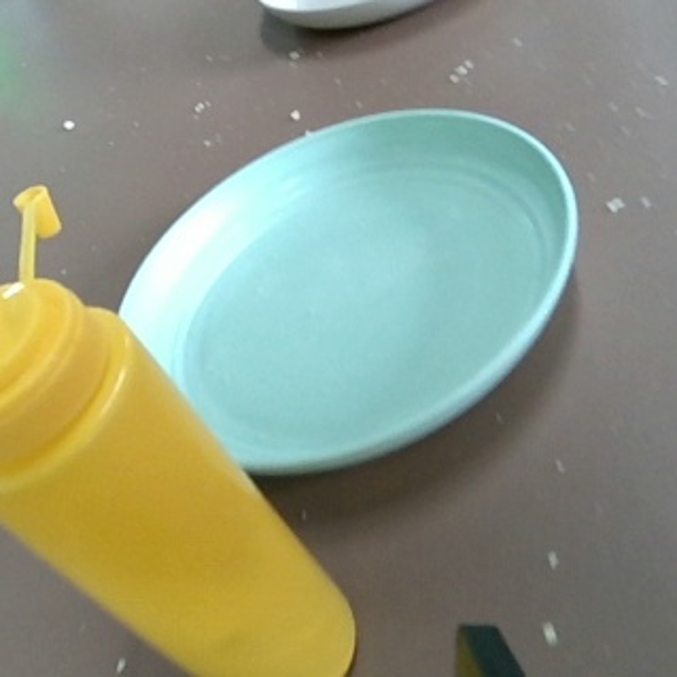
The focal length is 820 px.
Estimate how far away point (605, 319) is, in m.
0.294
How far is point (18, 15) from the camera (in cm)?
86.9
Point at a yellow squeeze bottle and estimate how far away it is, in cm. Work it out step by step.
Position in the image: (51, 414)
Opposite edges: (7, 529), (183, 400)
Apparent size = sqrt((183 - 7)**2 + (529 - 400)**2) = 218 px
Physical size ~ 4.3 cm
Distance = focal length * physical size / apparent size = 820 * 4.3 / 218 = 16.2 cm
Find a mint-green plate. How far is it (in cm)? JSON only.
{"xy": [363, 281], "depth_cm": 35.5}
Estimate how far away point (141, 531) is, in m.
0.166
